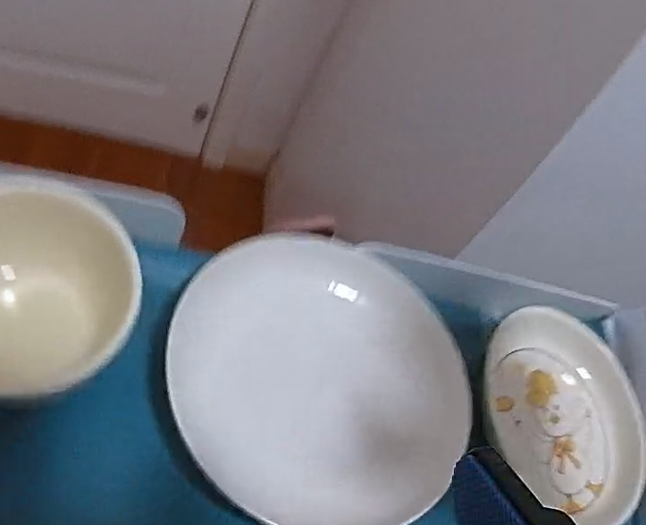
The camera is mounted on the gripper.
Question: How far into the scene is pixel (476, 154), counting from the camera? Report lengths in centimetres. Tell me briefly.
Answer: Approximately 58.8 cm.

Question: Where along the depth axis is pixel (15, 238), counting from the camera? Report lengths in centimetres. Tell me briefly.
Answer: Pixel (15, 238) sits about 23.9 cm away.

Question: What is the direct line distance between pixel (476, 154) and pixel (462, 139)? Report lengths in centimetres. Tell me briefly.
Answer: Estimated: 4.1 cm.

Question: For pixel (74, 410) and pixel (325, 212), which is farther from the camera? Tell me briefly.
Answer: The more distant is pixel (325, 212).

Question: Is pixel (462, 139) set back farther from the camera than pixel (578, 5)?
Answer: yes

